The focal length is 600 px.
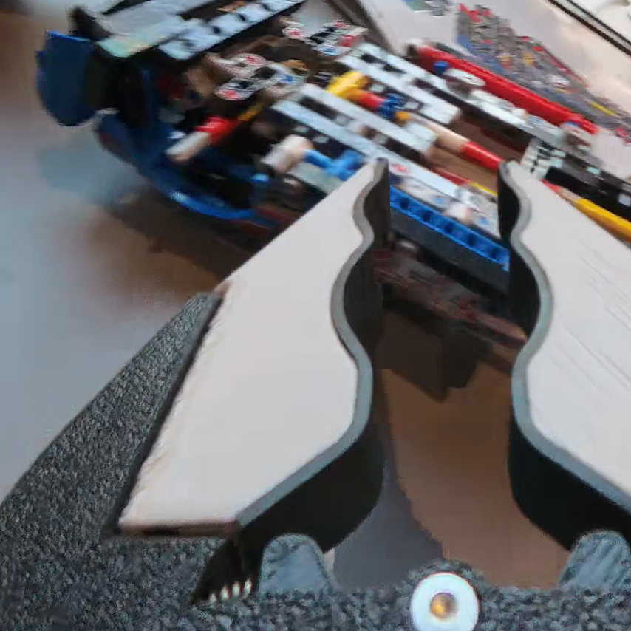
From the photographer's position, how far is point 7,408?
0.20m

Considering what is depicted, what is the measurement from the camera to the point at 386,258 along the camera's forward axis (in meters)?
0.20

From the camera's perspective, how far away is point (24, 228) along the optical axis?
0.24 m

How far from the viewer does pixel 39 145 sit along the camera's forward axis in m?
0.27

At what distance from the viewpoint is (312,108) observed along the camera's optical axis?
0.21 m

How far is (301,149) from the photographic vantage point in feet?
0.62

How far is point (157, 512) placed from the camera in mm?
72

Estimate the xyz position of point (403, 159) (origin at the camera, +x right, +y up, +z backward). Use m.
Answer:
(0.032, 0.056, -0.200)

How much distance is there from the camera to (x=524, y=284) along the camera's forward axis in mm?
98

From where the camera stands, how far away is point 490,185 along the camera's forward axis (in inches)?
8.15
